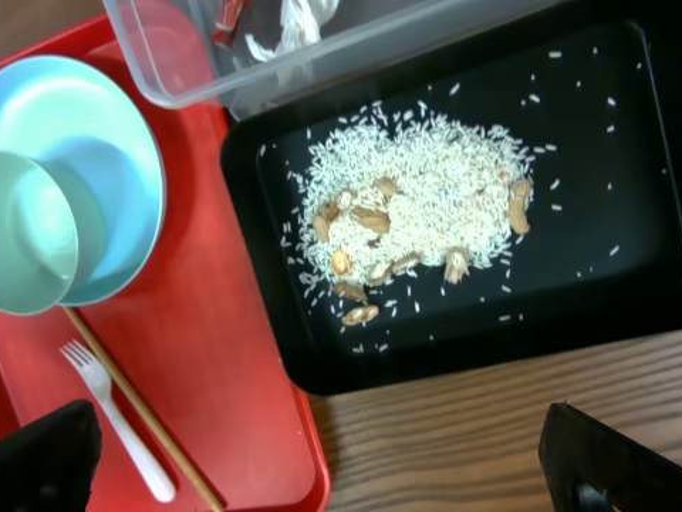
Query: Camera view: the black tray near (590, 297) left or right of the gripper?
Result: Confirmed: right.
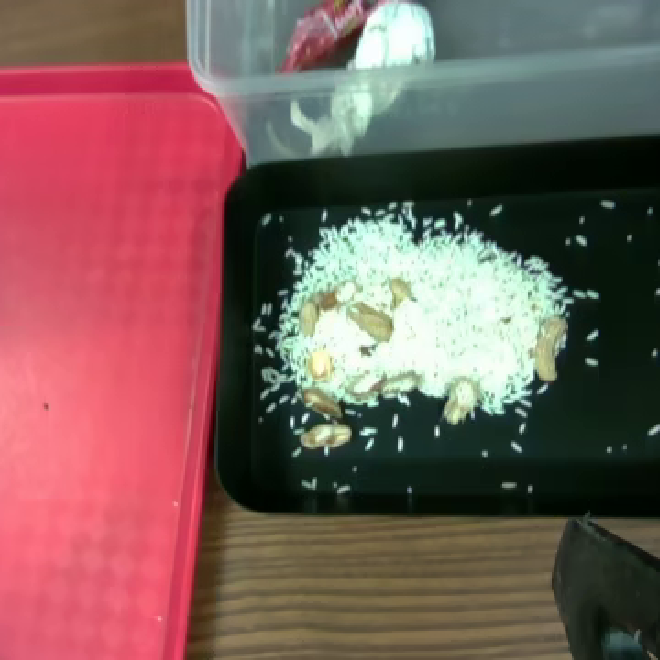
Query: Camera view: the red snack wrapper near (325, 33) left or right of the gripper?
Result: Confirmed: right.
